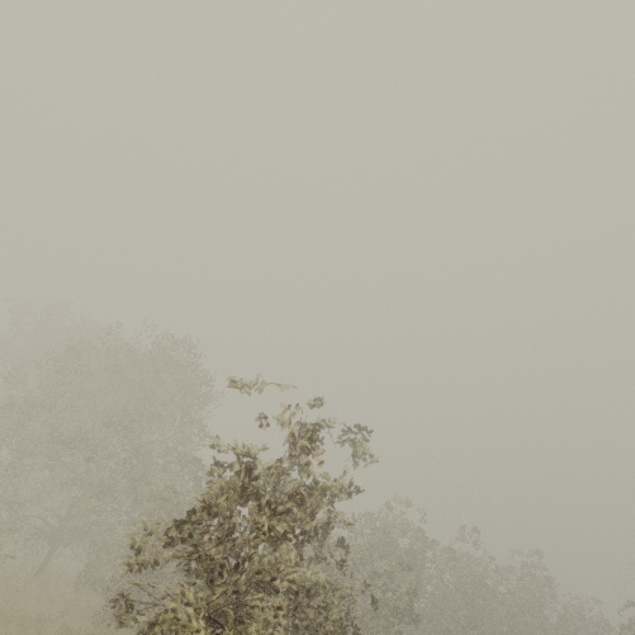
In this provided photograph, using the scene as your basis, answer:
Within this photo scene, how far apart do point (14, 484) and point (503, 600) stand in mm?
27892

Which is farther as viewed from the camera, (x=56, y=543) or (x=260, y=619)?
(x=56, y=543)

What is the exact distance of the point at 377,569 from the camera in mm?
16248

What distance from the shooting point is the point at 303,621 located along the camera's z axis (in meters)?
6.94

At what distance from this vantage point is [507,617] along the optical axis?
73.4 feet

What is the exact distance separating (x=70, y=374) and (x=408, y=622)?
17572mm

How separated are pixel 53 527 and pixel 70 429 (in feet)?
14.6

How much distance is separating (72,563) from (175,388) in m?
14.1

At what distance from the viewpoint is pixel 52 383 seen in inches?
738

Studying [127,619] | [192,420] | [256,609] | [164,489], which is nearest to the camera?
[256,609]

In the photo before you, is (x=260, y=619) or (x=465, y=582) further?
(x=465, y=582)

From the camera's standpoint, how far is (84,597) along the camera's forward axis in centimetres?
1655

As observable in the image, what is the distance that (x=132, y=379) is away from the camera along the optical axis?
20637 mm

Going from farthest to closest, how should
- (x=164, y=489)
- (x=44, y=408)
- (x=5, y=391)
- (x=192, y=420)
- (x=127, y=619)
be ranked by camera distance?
1. (x=5, y=391)
2. (x=192, y=420)
3. (x=44, y=408)
4. (x=164, y=489)
5. (x=127, y=619)

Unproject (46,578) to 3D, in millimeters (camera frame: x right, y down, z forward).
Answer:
(-12046, 11796, 17892)

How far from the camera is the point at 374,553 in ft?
64.5

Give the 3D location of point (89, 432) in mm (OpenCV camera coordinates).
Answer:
(-8639, 4540, 15678)

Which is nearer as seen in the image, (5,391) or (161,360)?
(161,360)

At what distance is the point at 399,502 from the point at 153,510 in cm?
1219

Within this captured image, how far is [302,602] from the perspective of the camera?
7.06 meters

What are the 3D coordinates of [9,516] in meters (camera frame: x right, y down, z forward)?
(-13.20, 8.73, 17.61)

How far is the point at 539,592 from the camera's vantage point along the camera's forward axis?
883 inches

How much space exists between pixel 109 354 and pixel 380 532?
16407mm
